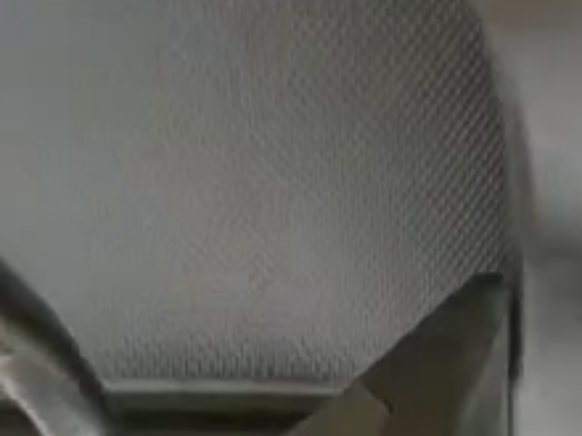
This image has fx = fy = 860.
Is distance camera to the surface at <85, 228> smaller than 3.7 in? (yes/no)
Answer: no
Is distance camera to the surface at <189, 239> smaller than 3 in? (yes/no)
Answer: no
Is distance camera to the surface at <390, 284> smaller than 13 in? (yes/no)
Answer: yes
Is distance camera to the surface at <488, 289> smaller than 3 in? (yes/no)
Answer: no
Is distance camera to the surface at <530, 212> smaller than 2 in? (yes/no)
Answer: no
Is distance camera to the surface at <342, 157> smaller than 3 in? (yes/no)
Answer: no
